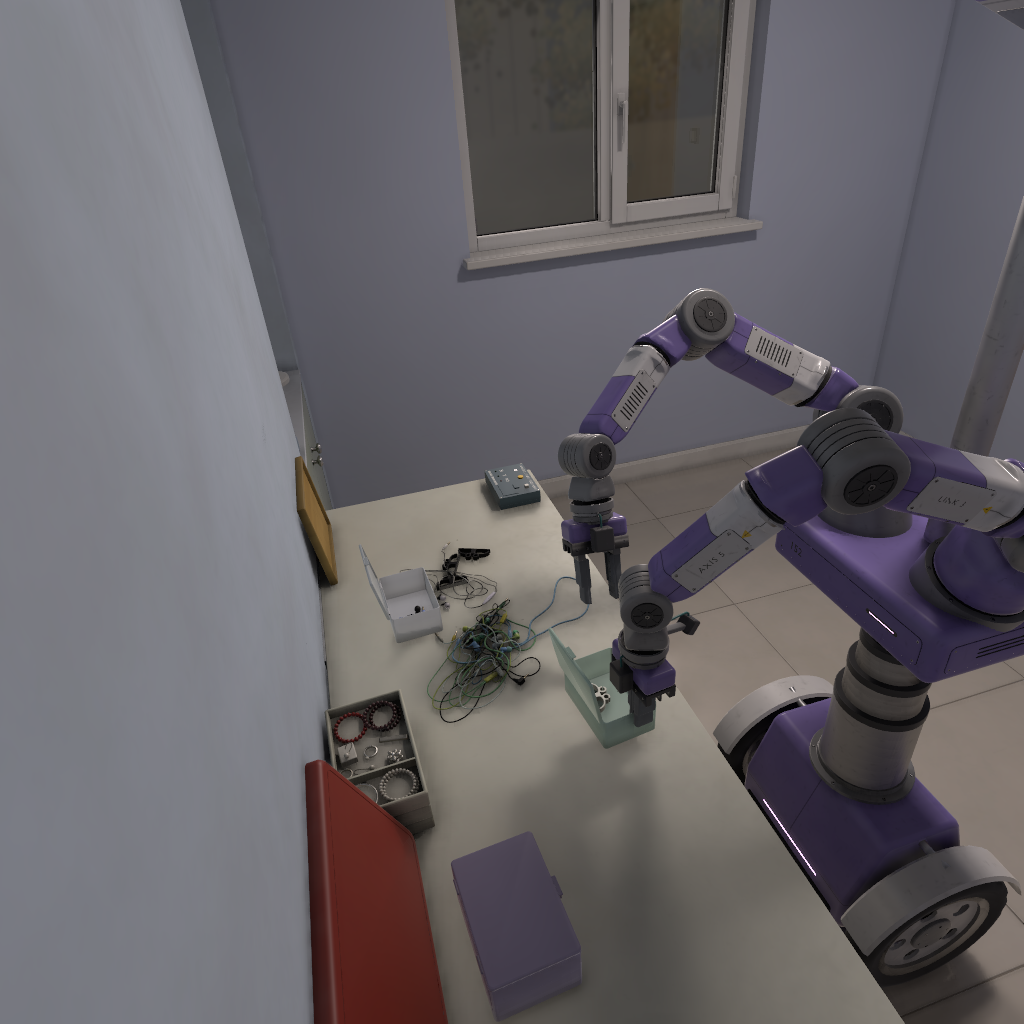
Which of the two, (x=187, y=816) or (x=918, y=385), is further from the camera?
(x=918, y=385)

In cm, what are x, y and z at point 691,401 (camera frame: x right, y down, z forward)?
(80.6, -49.6, 308.7)

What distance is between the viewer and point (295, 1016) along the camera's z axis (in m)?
0.526

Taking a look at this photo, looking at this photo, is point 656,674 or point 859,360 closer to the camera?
point 656,674

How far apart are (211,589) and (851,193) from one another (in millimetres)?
3094

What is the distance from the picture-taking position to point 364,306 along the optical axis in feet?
8.165

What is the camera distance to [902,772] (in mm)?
1332

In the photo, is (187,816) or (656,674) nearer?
(187,816)

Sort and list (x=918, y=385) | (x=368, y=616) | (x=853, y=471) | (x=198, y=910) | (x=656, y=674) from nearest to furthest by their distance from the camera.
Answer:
(x=198, y=910), (x=853, y=471), (x=656, y=674), (x=368, y=616), (x=918, y=385)

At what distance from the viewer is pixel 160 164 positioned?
717 mm

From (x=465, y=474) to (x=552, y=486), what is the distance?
409mm

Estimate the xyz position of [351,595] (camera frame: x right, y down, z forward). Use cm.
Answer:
(-32.7, 17.0, 140.1)

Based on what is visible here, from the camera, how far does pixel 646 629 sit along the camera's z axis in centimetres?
89.5

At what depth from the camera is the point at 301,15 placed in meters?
2.029

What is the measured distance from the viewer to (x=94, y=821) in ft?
0.922

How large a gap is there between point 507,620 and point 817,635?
1.414 m

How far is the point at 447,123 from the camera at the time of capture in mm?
2274

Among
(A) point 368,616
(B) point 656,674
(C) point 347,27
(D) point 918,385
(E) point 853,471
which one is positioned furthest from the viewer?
(D) point 918,385

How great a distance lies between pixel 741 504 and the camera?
80.0 centimetres

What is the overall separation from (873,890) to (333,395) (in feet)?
7.295

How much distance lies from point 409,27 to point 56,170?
2.148 metres

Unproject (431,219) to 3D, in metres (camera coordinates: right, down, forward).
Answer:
(-0.282, -1.024, 2.407)

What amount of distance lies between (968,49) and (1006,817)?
2.636 meters
